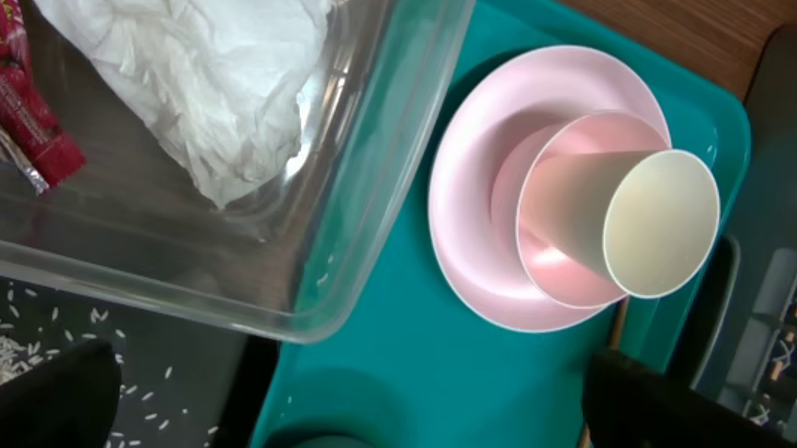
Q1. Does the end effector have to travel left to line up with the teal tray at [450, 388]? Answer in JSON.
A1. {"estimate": false}

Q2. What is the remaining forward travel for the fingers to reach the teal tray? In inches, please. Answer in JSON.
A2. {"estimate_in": 6.9}

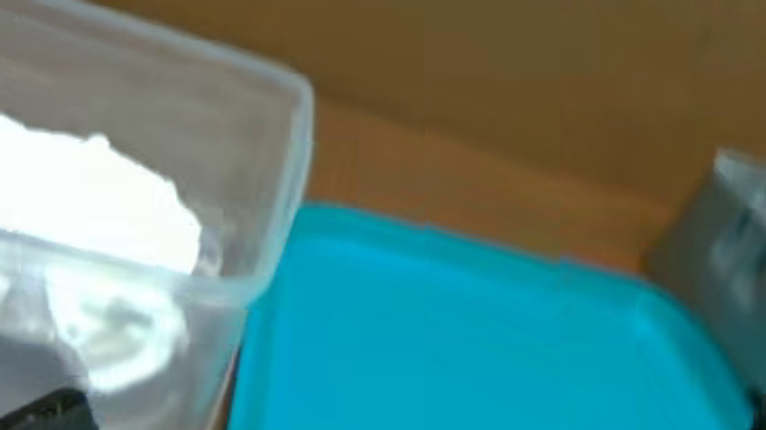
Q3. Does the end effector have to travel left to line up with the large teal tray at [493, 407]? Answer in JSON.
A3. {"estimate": false}

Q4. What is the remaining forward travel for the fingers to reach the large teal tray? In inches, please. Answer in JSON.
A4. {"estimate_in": 7.7}

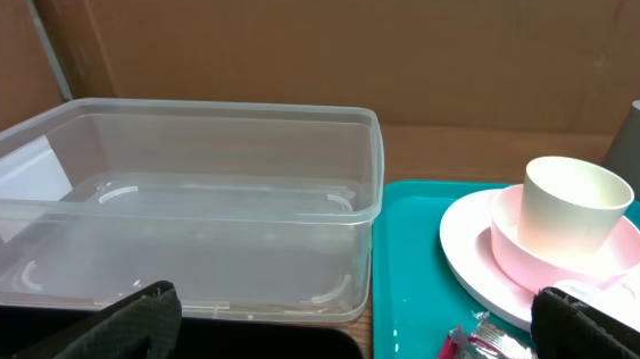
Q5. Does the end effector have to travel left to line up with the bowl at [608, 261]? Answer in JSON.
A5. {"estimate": false}

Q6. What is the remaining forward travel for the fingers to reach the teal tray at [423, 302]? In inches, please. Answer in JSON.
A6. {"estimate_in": 5.8}

